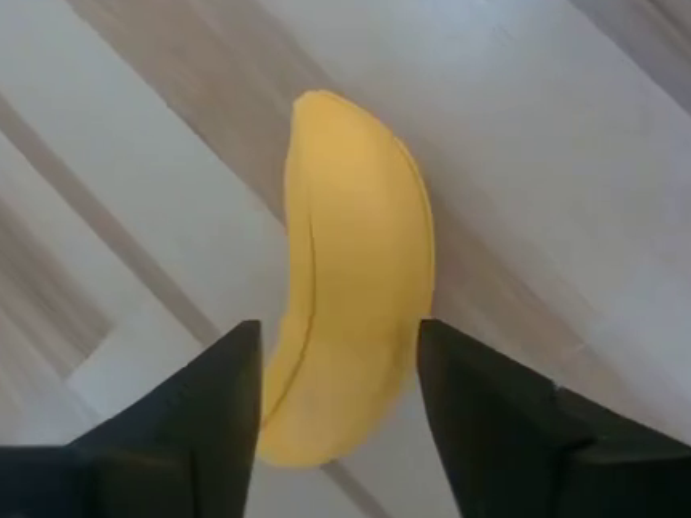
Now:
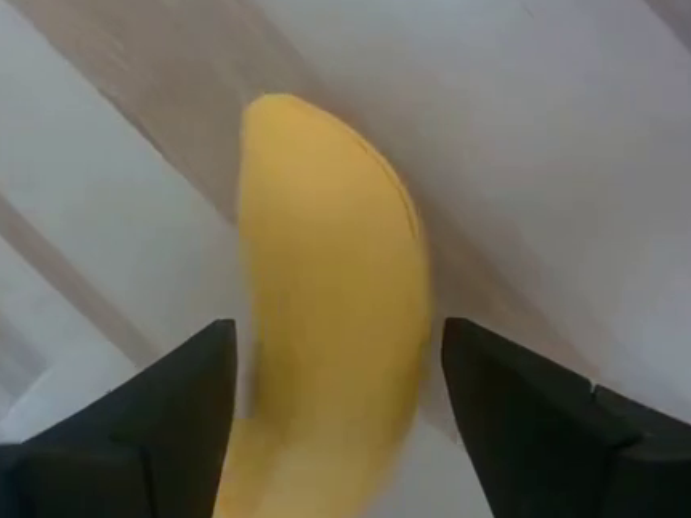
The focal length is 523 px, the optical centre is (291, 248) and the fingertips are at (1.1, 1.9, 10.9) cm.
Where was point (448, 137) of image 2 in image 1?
[450, 141]
